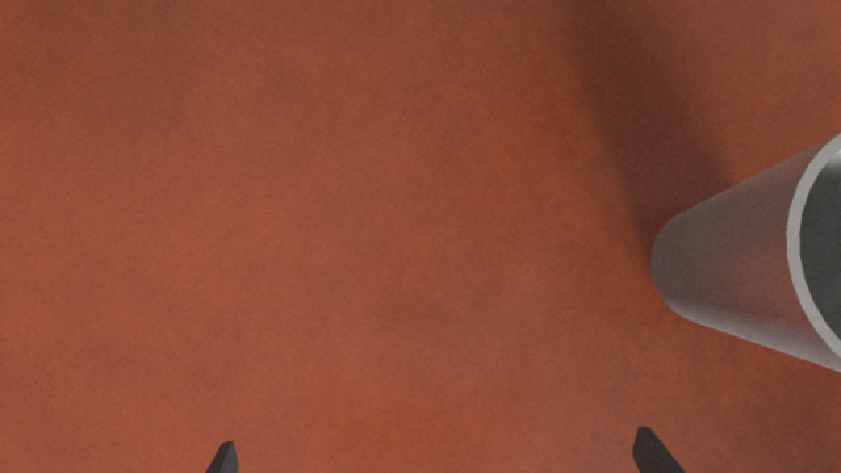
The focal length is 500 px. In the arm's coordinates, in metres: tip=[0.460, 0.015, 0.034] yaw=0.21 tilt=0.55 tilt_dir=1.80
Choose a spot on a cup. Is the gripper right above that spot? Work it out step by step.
Cup: pixel (757, 258)
Spot straight below the gripper: (428, 397)
Offset right in the image ≈ 0.082 m
Offset up in the image ≈ 0.048 m
Image right, in the arm's axes = (cos(yaw), sin(yaw)) = (cos(0.21), sin(0.21)) = (0.978, 0.208)
Image up, in the arm's axes = (-sin(yaw), cos(yaw)) = (-0.208, 0.978)
Move = offset right * image right + offset up * image up = 0.082 * (0.978, 0.208) + 0.048 * (-0.208, 0.978) = (0.070, 0.064) m
New position = tip + move = (0.460, 0.015) + (0.070, 0.064) = (0.530, 0.079) m
Length of the move = sqrt(0.070^2 + 0.064^2) = 0.095 m
Lined up (within 0.02 m)? 0.095 >= 0.02, so no
